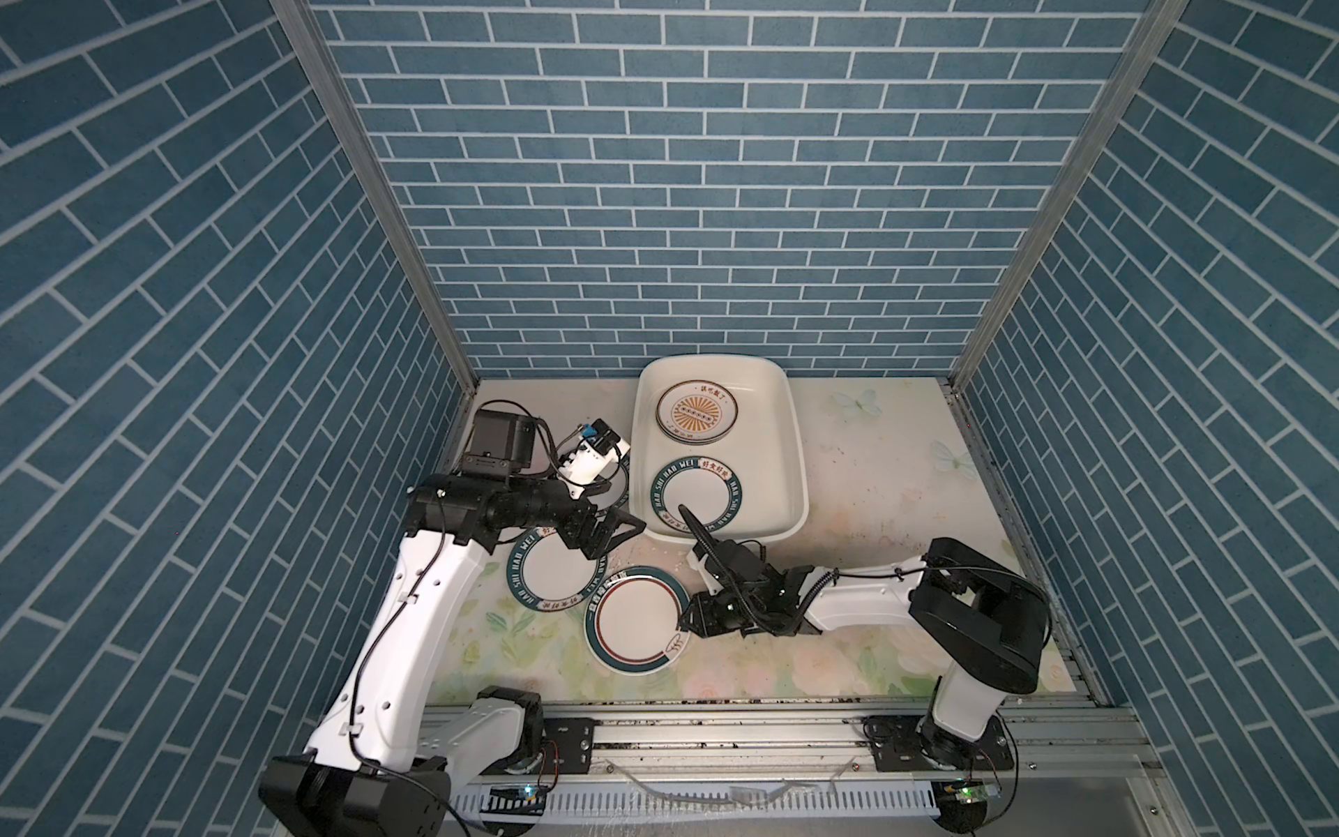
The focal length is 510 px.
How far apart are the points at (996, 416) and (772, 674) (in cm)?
75.5
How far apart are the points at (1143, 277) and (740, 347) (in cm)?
70.9
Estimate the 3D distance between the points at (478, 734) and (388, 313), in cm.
75.1
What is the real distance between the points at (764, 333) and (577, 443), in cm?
68.4
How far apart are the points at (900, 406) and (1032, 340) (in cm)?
29.6
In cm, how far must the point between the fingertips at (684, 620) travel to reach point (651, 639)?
6.2
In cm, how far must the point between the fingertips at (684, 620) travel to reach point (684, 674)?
8.4
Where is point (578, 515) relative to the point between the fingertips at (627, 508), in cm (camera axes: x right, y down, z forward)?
-4.4, -0.6, -9.5
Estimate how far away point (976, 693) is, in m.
0.556
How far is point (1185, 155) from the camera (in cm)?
69.9
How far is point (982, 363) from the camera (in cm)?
119.9
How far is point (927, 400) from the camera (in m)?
1.219
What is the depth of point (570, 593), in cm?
89.4
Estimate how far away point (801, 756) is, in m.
0.745
